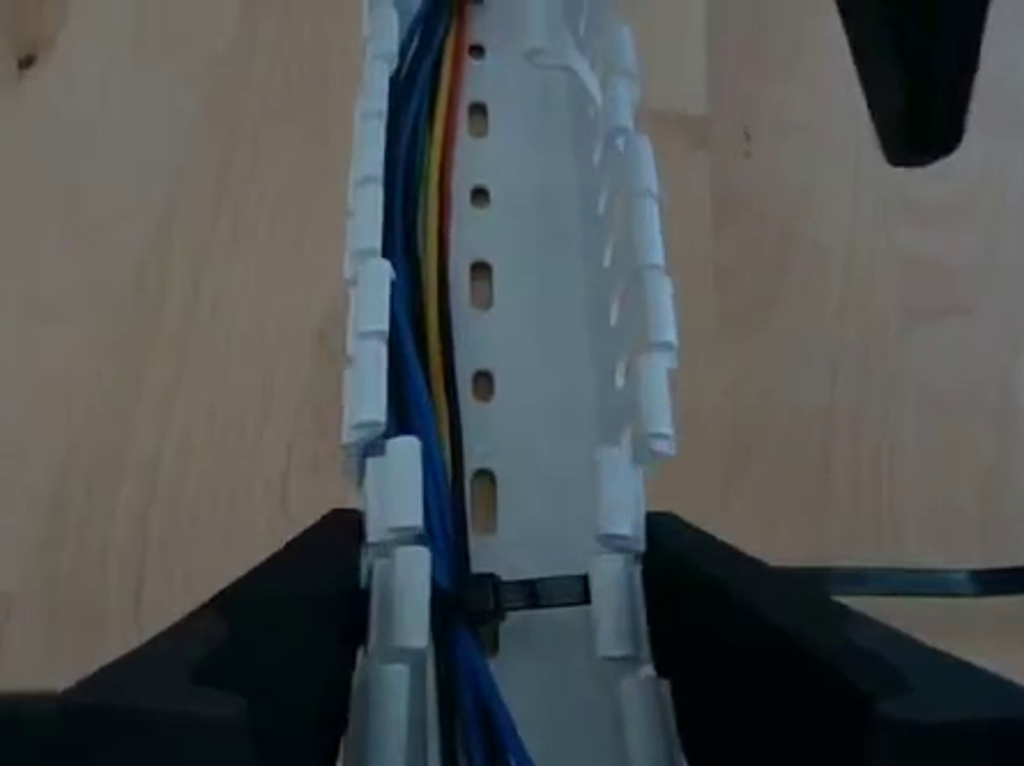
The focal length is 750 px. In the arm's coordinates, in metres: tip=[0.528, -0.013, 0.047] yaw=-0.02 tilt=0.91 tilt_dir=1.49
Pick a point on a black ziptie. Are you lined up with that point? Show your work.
Black ziptie: pixel (530, 596)
Going straight down, the gripper lands at: (493, 570)
Error right in the picture ≈ 0.005 m
Error up in the picture ≈ -0.004 m
Picture right, in the arm's axes = (cos(yaw), sin(yaw)) = (cos(-0.02), sin(-0.02)) = (1.000, -0.020)
Picture up, in the arm's axes = (-sin(yaw), cos(yaw)) = (0.020, 1.000)
Move = error right · picture right + error up · picture up = 0.005 · (1.000, -0.020) + (-0.004) · (0.020, 1.000) = (0.005, -0.004) m
New position = tip + move = (0.528, -0.013) + (0.005, -0.004) = (0.533, -0.017) m
Distance to move = √(0.005² + (-0.004)²) = 0.006 m
Lined up (within 0.02 m)? 0.006 < 0.02, so yes
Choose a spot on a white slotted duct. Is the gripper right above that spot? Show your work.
White slotted duct: pixel (546, 300)
Going straight down, the gripper lands at: (493, 570)
Error right in the picture ≈ 0.011 m
Error up in the picture ≈ 0.051 m
Picture right, in the arm's axes = (cos(yaw), sin(yaw)) = (cos(-0.02), sin(-0.02)) = (1.000, -0.020)
Picture up, in the arm's axes = (-sin(yaw), cos(yaw)) = (0.020, 1.000)
Move = error right · picture right + error up · picture up = 0.011 · (1.000, -0.020) + 0.051 · (0.020, 1.000) = (0.012, 0.051) m
New position = tip + move = (0.528, -0.013) + (0.012, 0.051) = (0.540, 0.038) m
Distance to move = √(0.012² + 0.051²) = 0.052 m
Lined up (within 0.02 m)? 0.052 ≥ 0.02, so no
